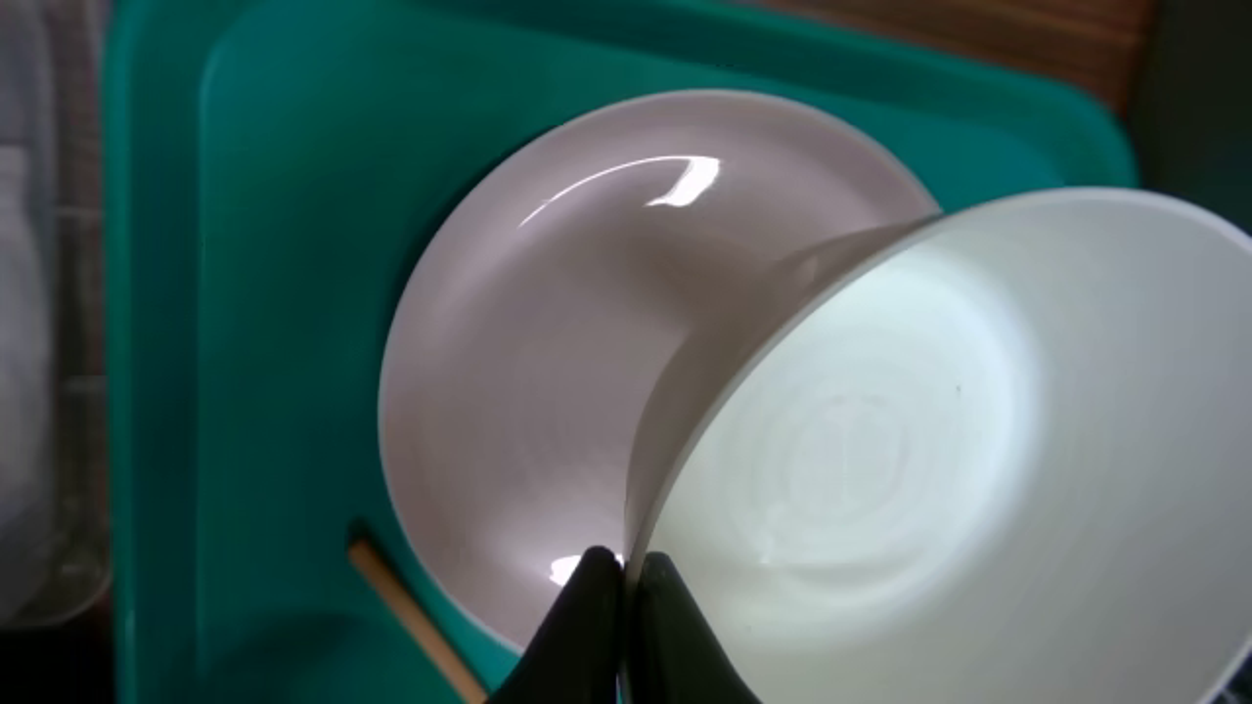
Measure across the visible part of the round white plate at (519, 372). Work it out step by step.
Actual span ≈ 16.3 cm
Edges: (404, 529), (794, 104)
Span in pixels = √((794 - 404)² + (529 - 104)²) = 577 px
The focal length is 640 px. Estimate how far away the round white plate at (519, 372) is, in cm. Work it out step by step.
Distance = focal length × actual span / span in pixels = 640 × 16.3 / 577 = 18.1 cm
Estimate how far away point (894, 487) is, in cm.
13.6
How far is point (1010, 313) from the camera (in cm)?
12.2
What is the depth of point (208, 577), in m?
0.195
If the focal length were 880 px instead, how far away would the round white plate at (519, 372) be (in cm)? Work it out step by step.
Distance = focal length × actual span / span in pixels = 880 × 16.3 / 577 = 24.9 cm
